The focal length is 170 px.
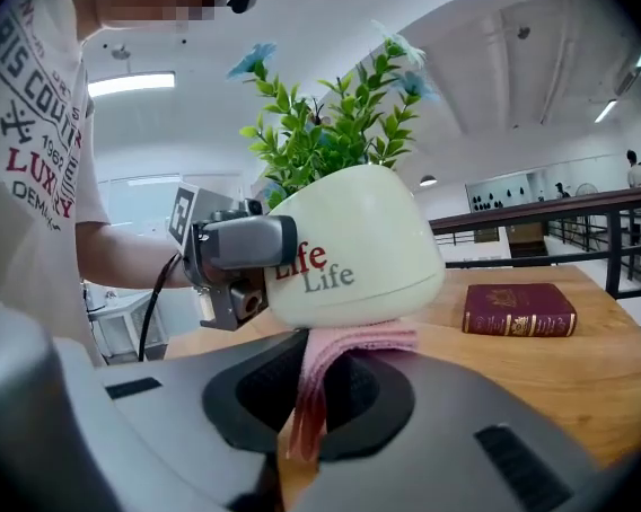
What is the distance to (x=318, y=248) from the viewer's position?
3.78 inches

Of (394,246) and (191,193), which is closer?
(394,246)

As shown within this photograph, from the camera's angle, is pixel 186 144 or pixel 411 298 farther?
pixel 186 144

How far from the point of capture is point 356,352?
8.3 centimetres

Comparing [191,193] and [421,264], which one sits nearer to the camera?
[421,264]

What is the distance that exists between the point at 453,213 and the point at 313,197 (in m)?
6.018

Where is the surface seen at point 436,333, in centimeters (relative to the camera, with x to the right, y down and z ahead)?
(23.3, 15.7, 29.4)

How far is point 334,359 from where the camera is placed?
84mm

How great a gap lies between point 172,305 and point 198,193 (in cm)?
266.1

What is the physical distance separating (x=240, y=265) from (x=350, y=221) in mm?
65

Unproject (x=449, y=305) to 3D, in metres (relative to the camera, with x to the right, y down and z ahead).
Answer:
(0.335, 0.130, 0.379)

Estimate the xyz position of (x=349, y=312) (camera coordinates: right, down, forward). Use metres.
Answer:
(0.016, 0.031, 0.092)

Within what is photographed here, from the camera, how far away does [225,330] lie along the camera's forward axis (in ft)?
1.490

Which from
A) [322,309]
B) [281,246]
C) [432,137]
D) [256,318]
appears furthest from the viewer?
[432,137]

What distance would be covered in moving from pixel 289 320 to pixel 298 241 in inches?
2.10

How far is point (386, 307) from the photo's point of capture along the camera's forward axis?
0.282 feet

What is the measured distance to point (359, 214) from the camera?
0.090 meters

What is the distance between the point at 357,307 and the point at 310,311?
0.028 meters

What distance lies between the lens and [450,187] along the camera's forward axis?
13.669 feet

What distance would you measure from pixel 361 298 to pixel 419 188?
6.027 meters

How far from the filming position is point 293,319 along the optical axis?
0.104 metres

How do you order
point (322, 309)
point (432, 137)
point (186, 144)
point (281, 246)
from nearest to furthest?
point (281, 246) < point (322, 309) < point (186, 144) < point (432, 137)

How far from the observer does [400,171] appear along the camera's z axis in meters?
4.917
